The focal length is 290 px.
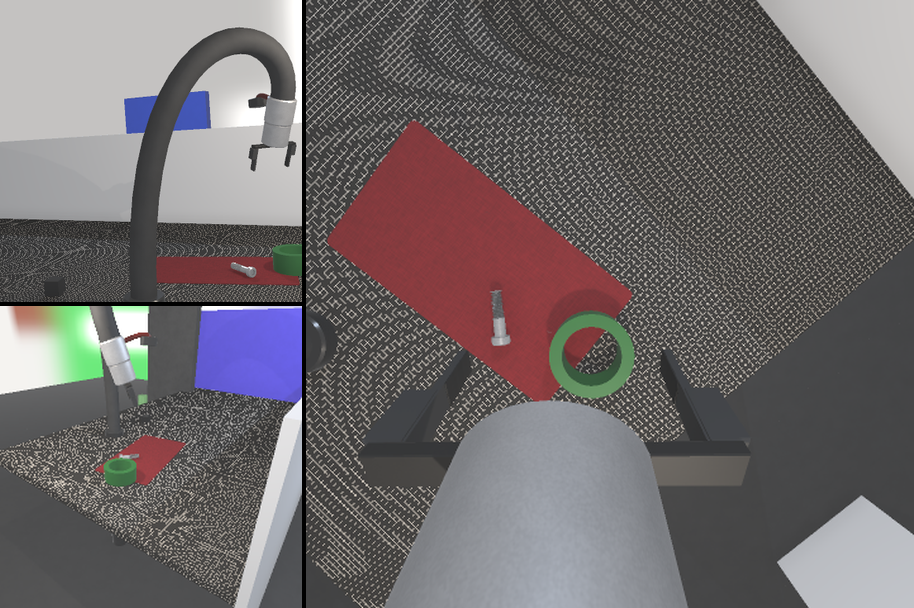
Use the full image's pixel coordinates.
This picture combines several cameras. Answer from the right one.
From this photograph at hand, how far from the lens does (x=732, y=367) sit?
1.432 feet

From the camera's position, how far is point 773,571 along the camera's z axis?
1.249m

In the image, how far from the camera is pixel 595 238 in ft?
1.320

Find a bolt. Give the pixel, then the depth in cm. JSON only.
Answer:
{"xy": [499, 321], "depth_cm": 37.5}

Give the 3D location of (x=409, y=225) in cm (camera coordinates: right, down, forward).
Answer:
(-28.0, -10.9, 37.2)

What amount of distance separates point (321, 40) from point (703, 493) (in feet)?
5.170

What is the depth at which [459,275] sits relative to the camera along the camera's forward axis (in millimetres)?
384

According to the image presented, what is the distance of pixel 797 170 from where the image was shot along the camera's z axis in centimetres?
42.5

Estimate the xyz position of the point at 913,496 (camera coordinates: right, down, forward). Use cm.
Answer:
(118.5, 76.3, 128.1)

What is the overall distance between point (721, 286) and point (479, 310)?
34.3 cm

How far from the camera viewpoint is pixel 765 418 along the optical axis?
1.195 m

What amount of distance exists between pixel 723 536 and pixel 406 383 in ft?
4.513

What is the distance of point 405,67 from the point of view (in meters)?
0.359

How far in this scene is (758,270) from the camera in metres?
0.430

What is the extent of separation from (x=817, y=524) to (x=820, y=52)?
157.3 cm

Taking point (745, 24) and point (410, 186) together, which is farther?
point (745, 24)

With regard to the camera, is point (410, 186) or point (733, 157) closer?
point (410, 186)
